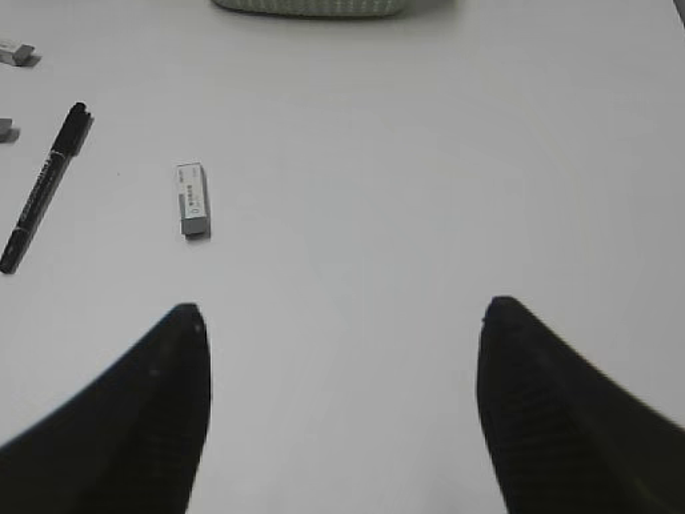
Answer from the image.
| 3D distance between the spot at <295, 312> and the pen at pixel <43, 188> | 0.183 meters |
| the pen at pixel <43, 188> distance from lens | 0.419 meters |
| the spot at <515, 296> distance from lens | 0.386 meters |
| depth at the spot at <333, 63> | 0.501 meters |
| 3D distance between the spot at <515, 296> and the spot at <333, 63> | 0.235 meters |
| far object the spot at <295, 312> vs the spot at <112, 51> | the spot at <112, 51> |
